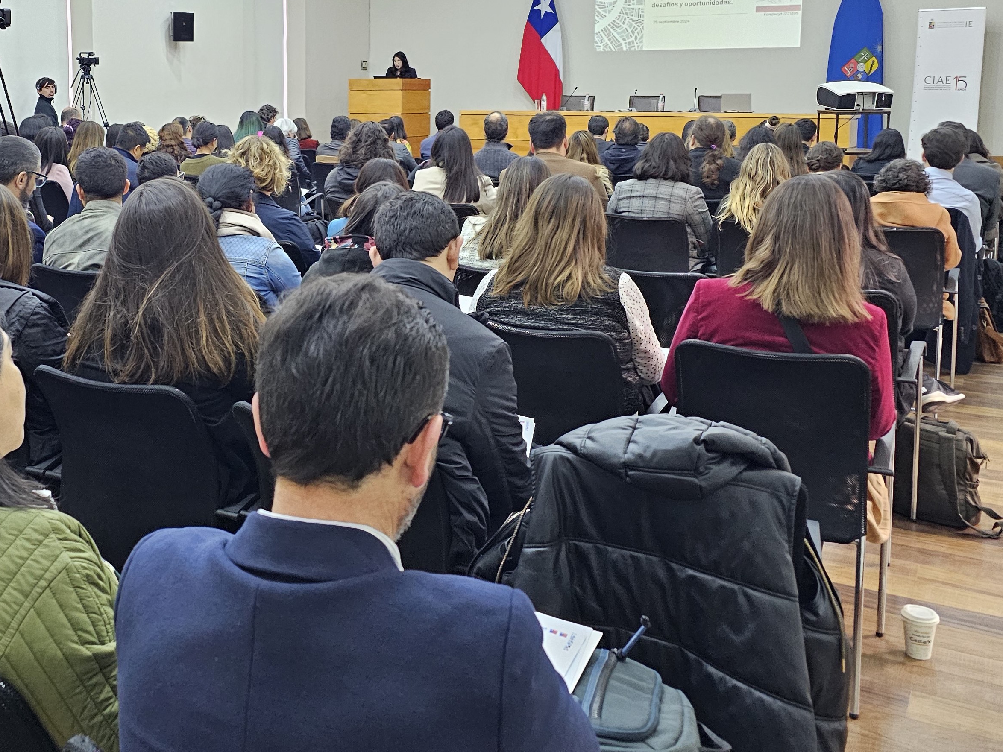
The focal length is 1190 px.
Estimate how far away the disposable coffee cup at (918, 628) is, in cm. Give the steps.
Edge pixels: (920, 605), (920, 660)
Physical span ≈ 14.1 cm
Apparent span = 660 - 605 = 55 px
Distance = focal length × physical span / apparent span = 1190 × 14.1 / 55 = 305.1 cm
